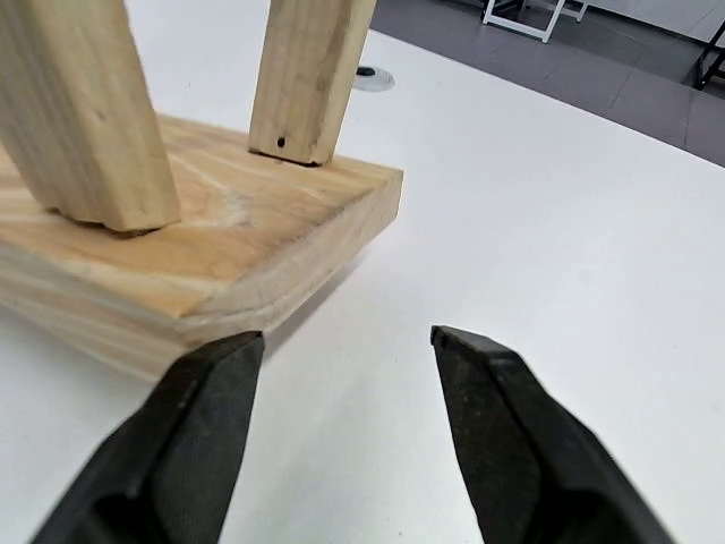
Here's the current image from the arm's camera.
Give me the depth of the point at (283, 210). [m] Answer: 0.130 m
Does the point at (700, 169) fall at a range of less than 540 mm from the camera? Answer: yes
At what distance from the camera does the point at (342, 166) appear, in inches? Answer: 7.0 in
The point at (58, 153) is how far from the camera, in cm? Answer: 9.7 cm
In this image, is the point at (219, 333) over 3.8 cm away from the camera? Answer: yes
